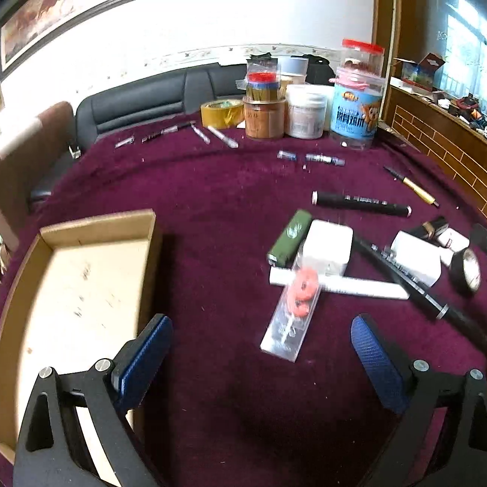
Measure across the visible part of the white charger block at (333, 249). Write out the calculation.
Real span ≈ 4.5 cm
Edges: (304, 243), (350, 253)
Span in the image = √((350 - 304)² + (253 - 243)²) = 47 px
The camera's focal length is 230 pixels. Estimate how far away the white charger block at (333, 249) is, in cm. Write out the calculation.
Distance = focal length · real span / span in the image = 230 · 4.5 / 47 = 22.0 cm
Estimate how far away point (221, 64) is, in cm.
103.5
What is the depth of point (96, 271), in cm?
21.3
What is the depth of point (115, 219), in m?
0.219
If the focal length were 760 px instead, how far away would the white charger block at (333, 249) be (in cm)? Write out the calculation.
Distance = focal length · real span / span in the image = 760 · 4.5 / 47 = 72.8 cm
